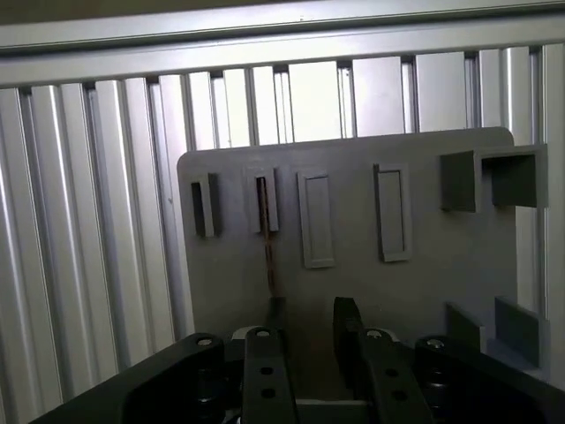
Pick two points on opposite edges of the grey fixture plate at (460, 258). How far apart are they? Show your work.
Real size: about 20.5 cm
Edges: (190, 278), (515, 251)
Apparent size = sqrt((515 - 190)^2 + (278 - 251)^2) = 326 px
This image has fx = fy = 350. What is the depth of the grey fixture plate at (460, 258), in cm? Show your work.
Depth = focal length * real size / apparent size = 350 * 20.5 / 326 = 22.0 cm
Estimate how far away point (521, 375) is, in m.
0.088
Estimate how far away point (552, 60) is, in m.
0.214
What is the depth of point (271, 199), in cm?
19.5
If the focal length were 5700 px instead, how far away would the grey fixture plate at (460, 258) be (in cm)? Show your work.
Depth = focal length * real size / apparent size = 5700 * 20.5 / 326 = 358.4 cm
